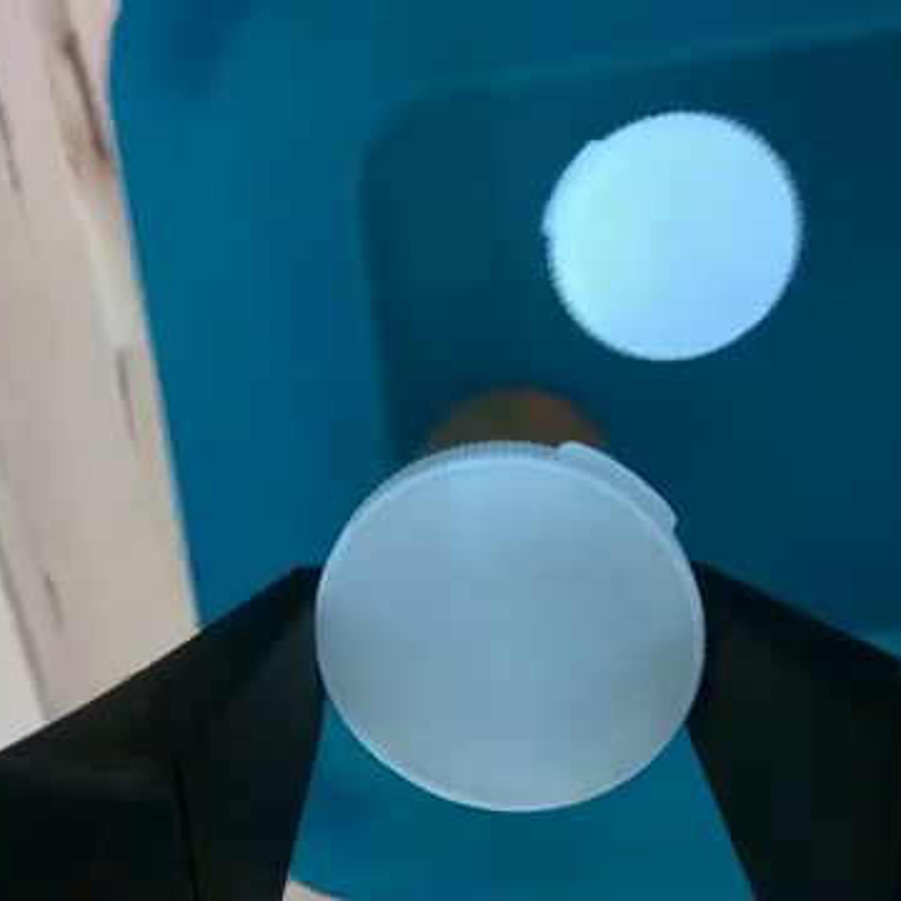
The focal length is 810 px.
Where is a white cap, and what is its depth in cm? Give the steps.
Pixel: (514, 621)
Edges: (509, 444), (509, 809)
Span in the image = 809 - 444 = 365 px
Physical span ~ 4.4 cm
Distance from the camera = focal length * physical span / span in the image = 810 * 4.4 / 365 = 9.8 cm
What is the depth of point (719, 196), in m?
0.085
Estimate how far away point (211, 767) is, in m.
0.065
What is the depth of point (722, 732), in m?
0.088
